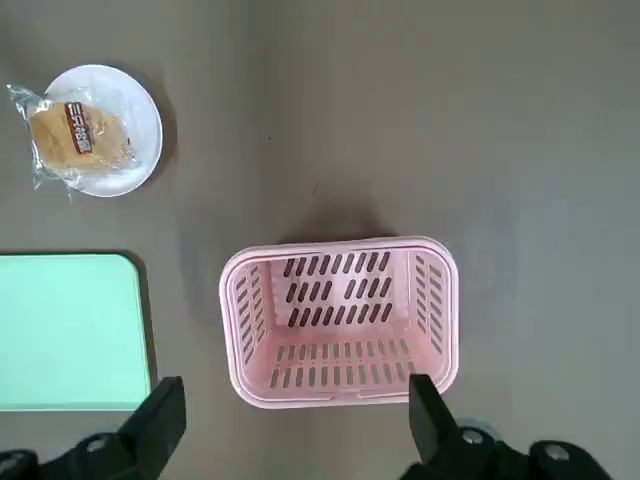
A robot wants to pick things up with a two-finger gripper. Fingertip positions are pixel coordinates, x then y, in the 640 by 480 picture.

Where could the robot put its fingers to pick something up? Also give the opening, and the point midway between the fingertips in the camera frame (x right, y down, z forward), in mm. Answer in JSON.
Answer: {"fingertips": [[326, 224], [329, 264]], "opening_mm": 49, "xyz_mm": [8, 4, 460]}

